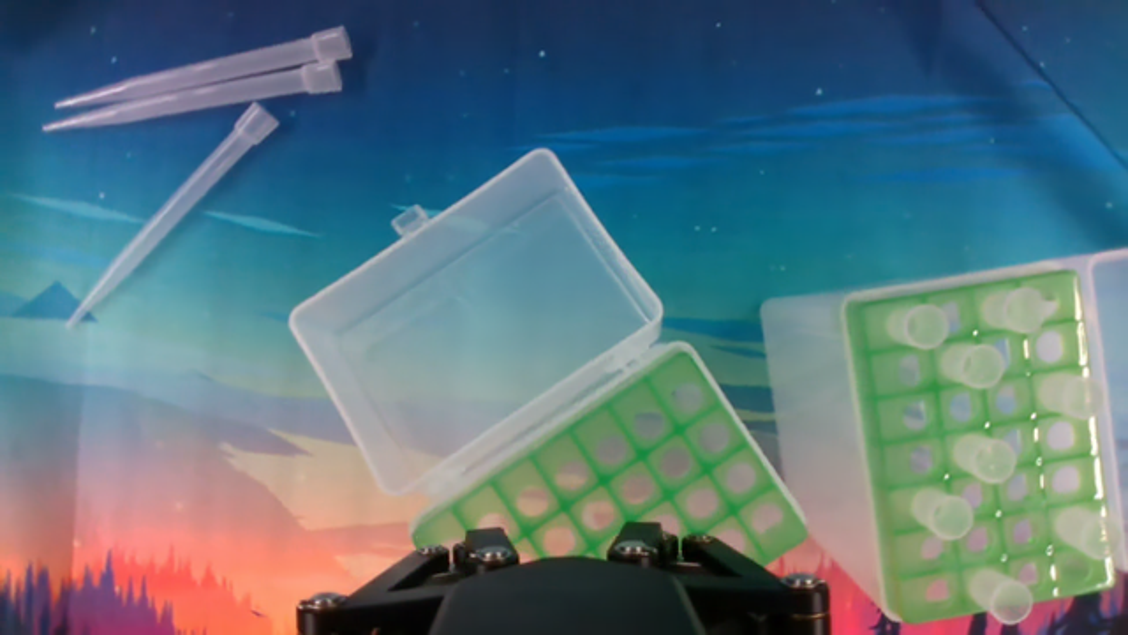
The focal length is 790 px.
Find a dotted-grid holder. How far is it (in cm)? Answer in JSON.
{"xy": [922, 411], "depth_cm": 29.2}
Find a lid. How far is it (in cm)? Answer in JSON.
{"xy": [499, 311], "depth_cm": 41.8}
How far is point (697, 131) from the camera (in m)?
0.419
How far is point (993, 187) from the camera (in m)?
0.426
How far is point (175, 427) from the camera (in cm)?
41.4
